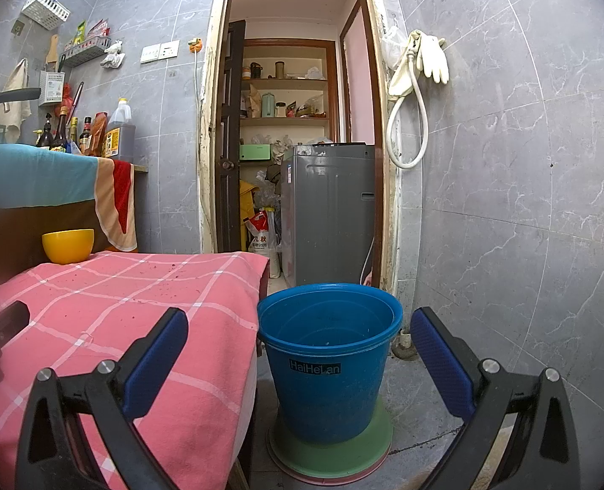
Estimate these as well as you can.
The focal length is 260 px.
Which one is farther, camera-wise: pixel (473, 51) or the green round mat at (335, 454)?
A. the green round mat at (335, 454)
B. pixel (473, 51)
B

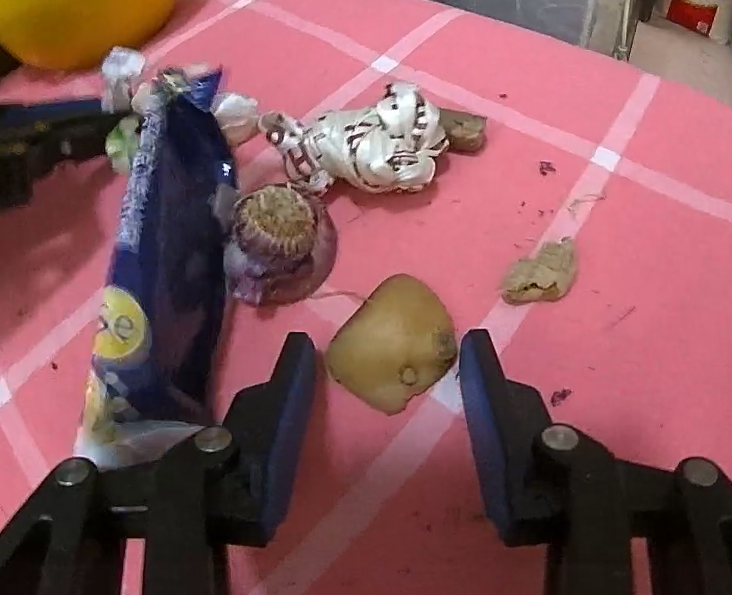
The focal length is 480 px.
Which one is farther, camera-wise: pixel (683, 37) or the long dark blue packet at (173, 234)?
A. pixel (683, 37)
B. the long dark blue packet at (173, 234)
A

